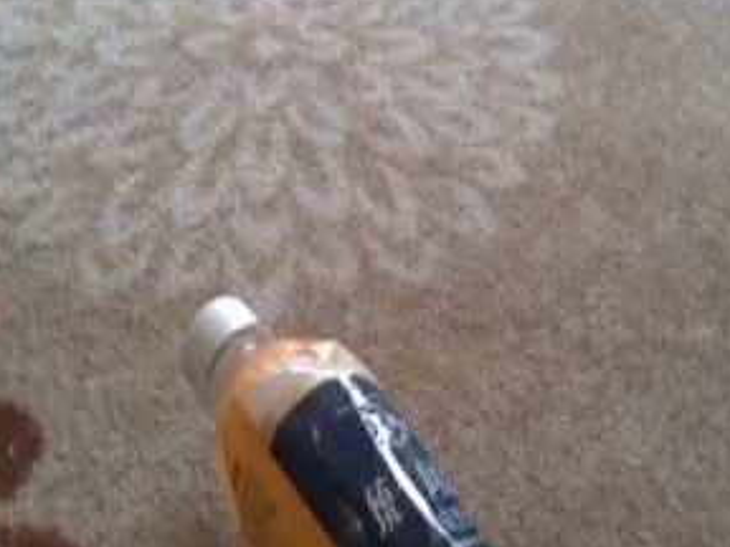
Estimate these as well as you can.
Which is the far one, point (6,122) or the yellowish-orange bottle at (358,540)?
Point (6,122) is deeper.

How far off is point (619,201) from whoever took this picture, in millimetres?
Its depth is about 399 mm.

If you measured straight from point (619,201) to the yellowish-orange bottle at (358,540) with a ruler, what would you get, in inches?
Best guess: 9.0 in.

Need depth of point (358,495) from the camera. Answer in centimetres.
It's 23.1 cm away.

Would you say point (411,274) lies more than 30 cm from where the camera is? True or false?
True.

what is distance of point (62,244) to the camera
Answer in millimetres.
Around 378 mm.

